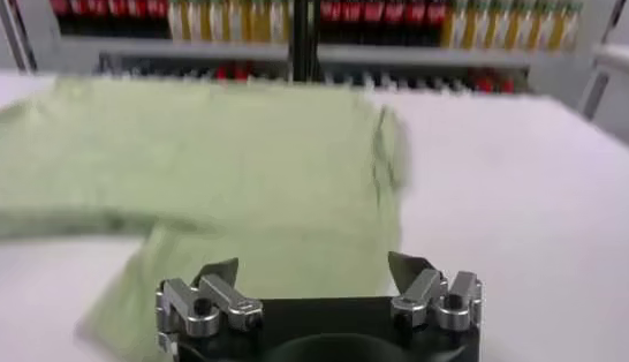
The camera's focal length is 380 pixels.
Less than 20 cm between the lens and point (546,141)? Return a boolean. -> False
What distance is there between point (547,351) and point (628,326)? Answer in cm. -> 6 cm or so.
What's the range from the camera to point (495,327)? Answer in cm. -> The depth is 22 cm.
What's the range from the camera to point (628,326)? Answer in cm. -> It's roughly 23 cm from the lens.
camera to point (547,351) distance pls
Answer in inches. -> 8 in or so.
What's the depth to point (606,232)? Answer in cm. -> 30 cm, roughly.
